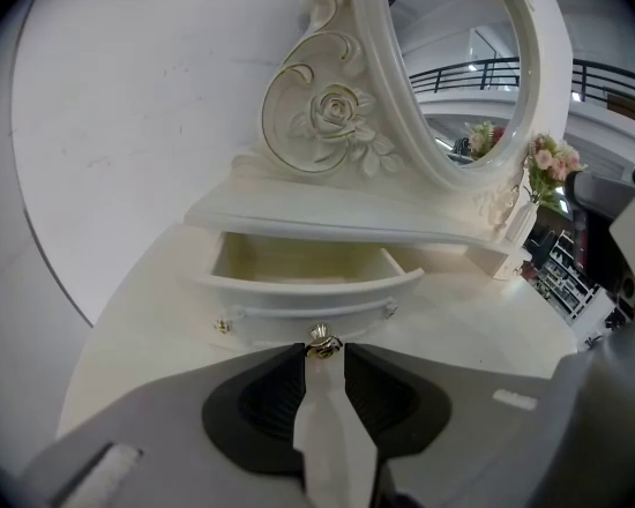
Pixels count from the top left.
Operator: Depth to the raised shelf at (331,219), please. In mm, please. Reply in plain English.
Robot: The range from the camera to the raised shelf at (331,219) is 134 millimeters.
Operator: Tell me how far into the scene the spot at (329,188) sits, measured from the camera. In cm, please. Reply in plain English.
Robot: The distance between the lens and the spot at (329,188) is 24 centimeters.
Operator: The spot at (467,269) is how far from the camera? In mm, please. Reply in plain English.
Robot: The camera is separated from the spot at (467,269) by 324 millimeters.
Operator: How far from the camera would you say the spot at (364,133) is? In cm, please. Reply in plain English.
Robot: The spot at (364,133) sits 20 centimeters from the camera.
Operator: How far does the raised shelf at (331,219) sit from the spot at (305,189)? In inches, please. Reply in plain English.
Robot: The distance of the spot at (305,189) from the raised shelf at (331,219) is about 4 inches.
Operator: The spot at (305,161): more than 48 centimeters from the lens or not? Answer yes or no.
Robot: no
